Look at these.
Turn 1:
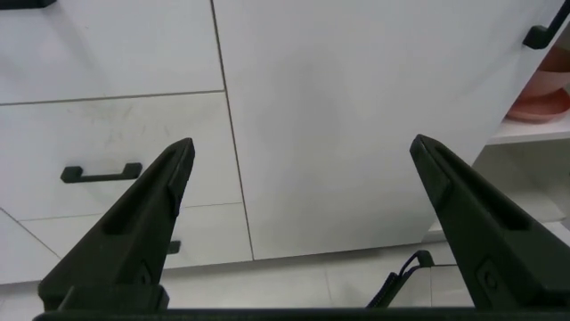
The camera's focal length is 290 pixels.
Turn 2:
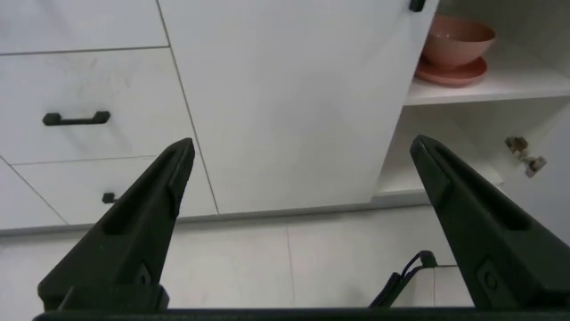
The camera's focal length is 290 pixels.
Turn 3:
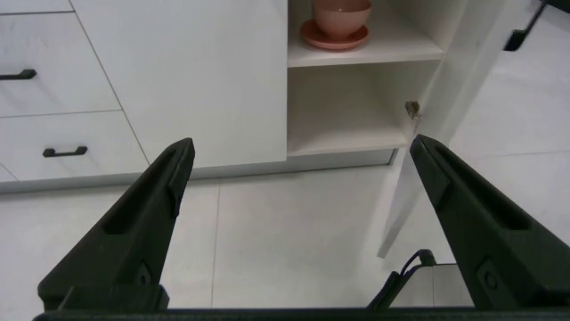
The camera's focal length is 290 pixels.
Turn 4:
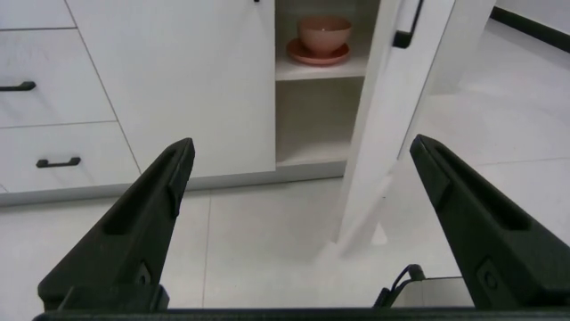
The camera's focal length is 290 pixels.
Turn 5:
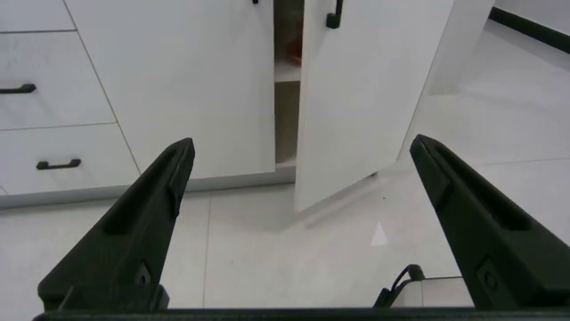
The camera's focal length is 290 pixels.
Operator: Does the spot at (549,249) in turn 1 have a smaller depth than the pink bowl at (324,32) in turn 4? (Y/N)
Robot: Y
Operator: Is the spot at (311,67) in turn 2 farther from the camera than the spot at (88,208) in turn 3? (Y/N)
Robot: N
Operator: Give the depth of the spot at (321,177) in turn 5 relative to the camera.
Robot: 29.6 inches
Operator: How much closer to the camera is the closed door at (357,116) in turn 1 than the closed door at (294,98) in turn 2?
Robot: 5.0 inches
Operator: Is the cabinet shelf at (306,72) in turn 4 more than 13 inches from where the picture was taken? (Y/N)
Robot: Y
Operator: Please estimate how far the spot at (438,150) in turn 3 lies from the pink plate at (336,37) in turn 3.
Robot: 26.2 inches
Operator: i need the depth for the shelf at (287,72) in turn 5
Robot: 28.5 inches
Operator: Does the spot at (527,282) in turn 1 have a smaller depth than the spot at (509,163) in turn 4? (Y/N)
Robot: Y
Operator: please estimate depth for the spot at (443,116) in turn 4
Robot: 51.8 inches
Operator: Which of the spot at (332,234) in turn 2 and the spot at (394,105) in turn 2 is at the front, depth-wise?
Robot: The spot at (394,105) in turn 2
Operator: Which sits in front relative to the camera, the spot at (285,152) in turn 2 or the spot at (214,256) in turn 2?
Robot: The spot at (285,152) in turn 2
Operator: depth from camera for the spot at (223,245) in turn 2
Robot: 30.1 inches
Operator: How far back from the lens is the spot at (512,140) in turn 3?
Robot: 42.6 inches
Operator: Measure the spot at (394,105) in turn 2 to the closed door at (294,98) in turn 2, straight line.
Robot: 7.6 inches
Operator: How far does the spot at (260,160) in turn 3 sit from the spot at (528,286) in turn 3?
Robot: 30.4 inches
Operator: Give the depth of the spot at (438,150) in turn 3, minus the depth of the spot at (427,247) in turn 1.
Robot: -25.2 inches
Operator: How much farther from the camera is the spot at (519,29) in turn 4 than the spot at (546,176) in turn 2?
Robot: 54.1 inches
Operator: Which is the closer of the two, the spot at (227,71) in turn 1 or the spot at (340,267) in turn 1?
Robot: The spot at (227,71) in turn 1
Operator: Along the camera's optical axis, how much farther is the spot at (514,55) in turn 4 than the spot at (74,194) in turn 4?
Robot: 35.0 inches
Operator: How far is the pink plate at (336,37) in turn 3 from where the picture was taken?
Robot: 27.8 inches
